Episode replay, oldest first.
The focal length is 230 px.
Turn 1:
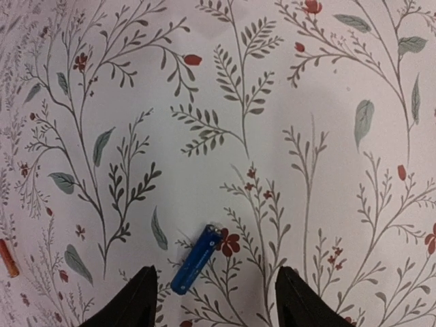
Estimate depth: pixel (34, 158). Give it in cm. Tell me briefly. Pixel (34, 158) has a depth from the camera of 15 centimetres.
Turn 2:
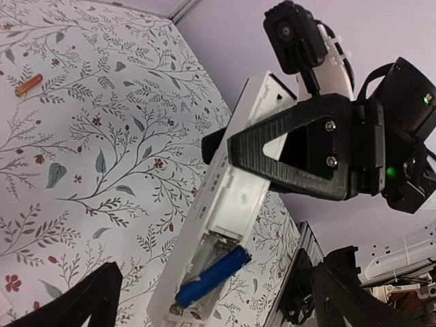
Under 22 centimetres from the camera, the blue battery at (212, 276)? Yep.
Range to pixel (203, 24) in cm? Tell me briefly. The camera is separated from pixel (203, 24) by 61 centimetres.
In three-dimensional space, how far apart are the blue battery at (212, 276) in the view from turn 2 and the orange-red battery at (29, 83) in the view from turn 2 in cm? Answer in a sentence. A string stretched from the blue battery at (212, 276) in the view from turn 2 to the orange-red battery at (29, 83) in the view from turn 2 would measure 29 centimetres.
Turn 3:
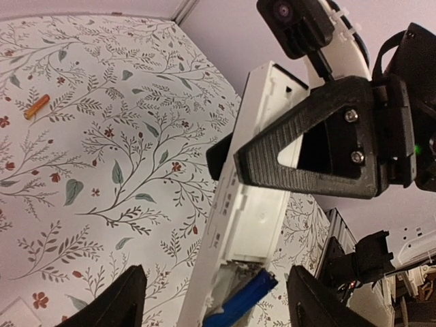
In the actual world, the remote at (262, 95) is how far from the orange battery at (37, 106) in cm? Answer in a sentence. A string stretched from the remote at (262, 95) to the orange battery at (37, 106) would measure 27 centimetres.
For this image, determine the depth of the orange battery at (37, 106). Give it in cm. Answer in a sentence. The camera depth at the orange battery at (37, 106) is 22 centimetres.
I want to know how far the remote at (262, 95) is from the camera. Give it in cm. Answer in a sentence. The range from the camera to the remote at (262, 95) is 10 centimetres.
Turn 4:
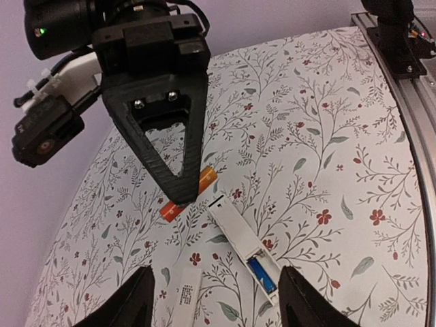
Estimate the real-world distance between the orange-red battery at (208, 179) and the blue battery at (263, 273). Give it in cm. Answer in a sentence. The blue battery at (263, 273) lies at a distance from the orange-red battery at (208, 179) of about 14 centimetres.
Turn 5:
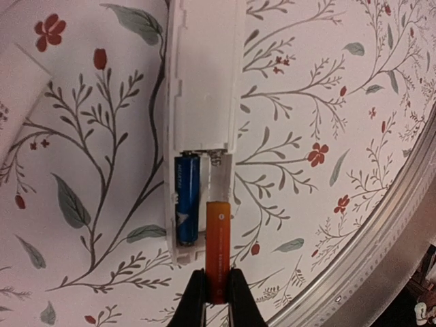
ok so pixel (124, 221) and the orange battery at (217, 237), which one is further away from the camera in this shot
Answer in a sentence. Of the two, pixel (124, 221) and the orange battery at (217, 237), the farther is pixel (124, 221).
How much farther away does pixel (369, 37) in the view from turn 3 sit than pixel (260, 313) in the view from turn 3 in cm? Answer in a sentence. Compared with pixel (260, 313) in the view from turn 3, pixel (369, 37) in the view from turn 3 is farther from the lens by 12 centimetres.
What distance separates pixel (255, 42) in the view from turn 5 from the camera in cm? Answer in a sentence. The distance between the lens and pixel (255, 42) in the view from turn 5 is 11 centimetres.
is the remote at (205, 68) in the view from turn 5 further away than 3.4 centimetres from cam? Yep.
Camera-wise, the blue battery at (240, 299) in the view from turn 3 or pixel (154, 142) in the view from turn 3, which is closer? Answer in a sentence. The blue battery at (240, 299) in the view from turn 3 and pixel (154, 142) in the view from turn 3 differ in depth, and the closer of them is the blue battery at (240, 299) in the view from turn 3.
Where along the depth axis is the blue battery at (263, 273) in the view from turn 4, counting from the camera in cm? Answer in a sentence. The blue battery at (263, 273) in the view from turn 4 has a depth from the camera of 22 centimetres.
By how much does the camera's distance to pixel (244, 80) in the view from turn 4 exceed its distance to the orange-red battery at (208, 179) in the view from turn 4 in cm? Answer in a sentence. Seen from the camera, pixel (244, 80) in the view from turn 4 lies further off than the orange-red battery at (208, 179) in the view from turn 4 by about 34 centimetres.
